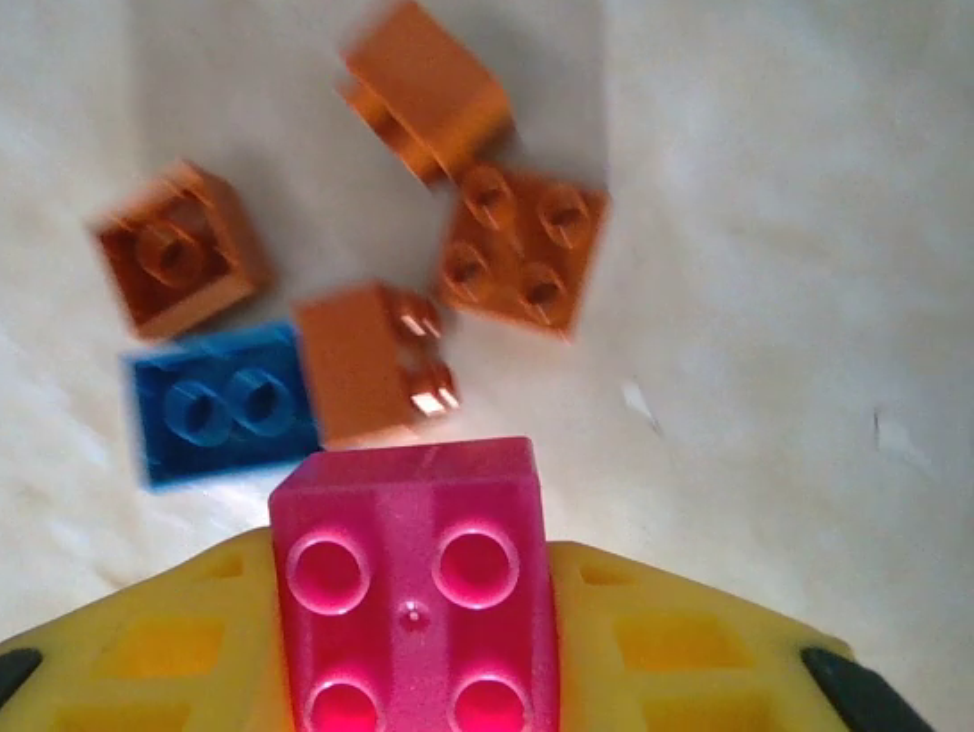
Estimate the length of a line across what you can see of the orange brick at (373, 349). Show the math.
Actual span ≈ 3.0 cm
Endpoints: (357, 286), (393, 429)
Span in pixels = √((393 - 357)² + (429 - 286)²) = 147 px
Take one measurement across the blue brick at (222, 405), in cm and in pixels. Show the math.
Actual span ≈ 3.1 cm
Endpoints: (209, 334), (235, 469)
Span in pixels = √((235 - 209)² + (469 - 334)²) = 137 px
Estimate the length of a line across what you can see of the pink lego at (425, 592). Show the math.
Actual span ≈ 2.9 cm
Endpoints: (281, 604), (549, 583)
Span in pixels = √((549 - 281)² + (604 - 583)²) = 269 px
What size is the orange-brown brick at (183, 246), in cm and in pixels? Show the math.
Actual span ≈ 3.4 cm
Endpoints: (114, 281), (245, 215)
Span in pixels = √((245 - 114)² + (281 - 215)²) = 147 px
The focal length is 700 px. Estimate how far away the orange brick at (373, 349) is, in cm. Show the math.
Depth = focal length · actual span / span in pixels = 700 · 3.0 / 147 = 14.3 cm
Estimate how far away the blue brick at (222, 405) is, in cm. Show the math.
Depth = focal length · actual span / span in pixels = 700 · 3.1 / 137 = 15.8 cm
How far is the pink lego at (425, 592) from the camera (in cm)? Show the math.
Depth = focal length · actual span / span in pixels = 700 · 2.9 / 269 = 7.5 cm
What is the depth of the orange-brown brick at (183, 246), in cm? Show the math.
Depth = focal length · actual span / span in pixels = 700 · 3.4 / 147 = 16.2 cm
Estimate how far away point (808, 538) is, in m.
0.148
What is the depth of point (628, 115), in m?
0.162
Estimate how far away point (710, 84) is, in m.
0.158
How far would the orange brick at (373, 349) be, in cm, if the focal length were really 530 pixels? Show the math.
Depth = focal length · actual span / span in pixels = 530 · 3.0 / 147 = 10.8 cm
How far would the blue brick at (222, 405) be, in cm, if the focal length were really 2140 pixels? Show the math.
Depth = focal length · actual span / span in pixels = 2140 · 3.1 / 137 = 48.4 cm
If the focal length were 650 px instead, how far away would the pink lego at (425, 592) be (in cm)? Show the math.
Depth = focal length · actual span / span in pixels = 650 · 2.9 / 269 = 7.0 cm
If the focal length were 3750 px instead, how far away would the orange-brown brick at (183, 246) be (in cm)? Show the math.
Depth = focal length · actual span / span in pixels = 3750 · 3.4 / 147 = 86.7 cm
